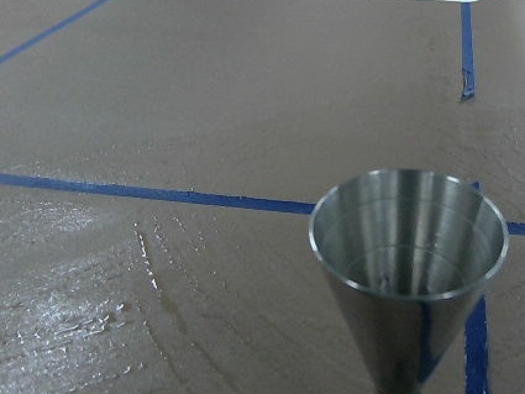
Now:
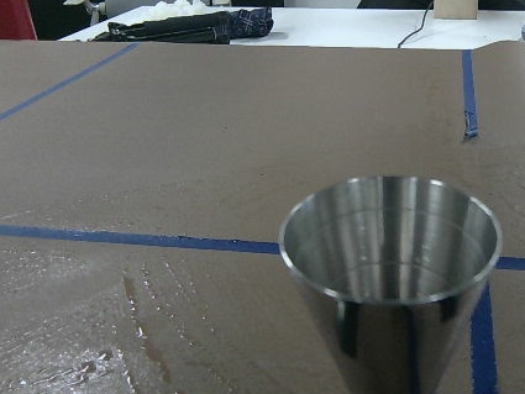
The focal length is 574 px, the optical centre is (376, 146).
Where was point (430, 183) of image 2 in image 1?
[446, 179]
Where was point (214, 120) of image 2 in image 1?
[214, 70]
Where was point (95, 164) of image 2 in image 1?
[99, 114]
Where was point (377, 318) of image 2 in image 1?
[395, 309]
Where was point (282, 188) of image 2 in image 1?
[284, 145]
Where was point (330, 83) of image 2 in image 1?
[329, 34]
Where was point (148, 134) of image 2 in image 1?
[150, 83]
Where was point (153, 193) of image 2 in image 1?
[159, 146]
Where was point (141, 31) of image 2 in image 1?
out of view
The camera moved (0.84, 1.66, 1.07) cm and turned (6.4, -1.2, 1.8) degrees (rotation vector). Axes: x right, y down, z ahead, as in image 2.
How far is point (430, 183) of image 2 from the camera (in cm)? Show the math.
Same point in image 1: (446, 179)
Lens distortion: small
Without the rotation = (446, 179) rotated by (-6.4, 1.2, -1.8) degrees = (461, 242)
Shift in y = 242 - 183 = 59 px
Pixels from centre = 242 - 146 = 96 px
Depth = (focal length * move down - pixels from centre * move ahead) / shift = (574 * 1.66 - 96 * 1.07) / 59 = (952.84 - 102.72) / 59 = 850.12 / 59 = 14.4 cm
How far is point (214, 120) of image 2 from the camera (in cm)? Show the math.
Same point in image 1: (214, 70)
Lens distortion: small
Without the rotation = (214, 70) rotated by (-6.4, 1.2, -1.8) degrees = (227, 140)
Shift in y = 140 - 120 = 20 px
Pixels from centre = 140 - 146 = -6 px
Depth = (focal length * move down - pixels from centre * move ahead) / shift = (574 * 1.66 - (-6) * 1.07) / 20 = (952.84 - (-6.42)) / 20 = 959.26 / 20 = 48.0 cm
